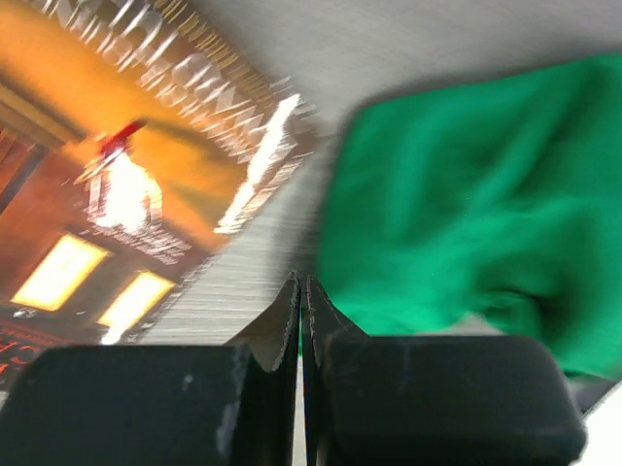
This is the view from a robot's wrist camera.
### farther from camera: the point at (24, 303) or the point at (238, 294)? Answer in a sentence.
That would be the point at (238, 294).

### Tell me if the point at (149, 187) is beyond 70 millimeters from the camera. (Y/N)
Y.

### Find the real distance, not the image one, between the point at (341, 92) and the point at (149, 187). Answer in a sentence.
It comes to 97 millimeters.

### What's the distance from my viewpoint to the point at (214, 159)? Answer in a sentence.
The point at (214, 159) sits about 163 millimeters away.

